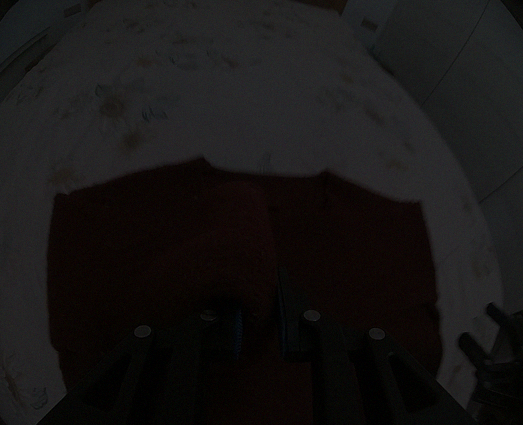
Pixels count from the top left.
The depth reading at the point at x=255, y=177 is 29 cm.
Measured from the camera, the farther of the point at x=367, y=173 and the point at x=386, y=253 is the point at x=367, y=173.
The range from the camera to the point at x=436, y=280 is 26 cm.
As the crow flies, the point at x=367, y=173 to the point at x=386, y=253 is 16 cm.
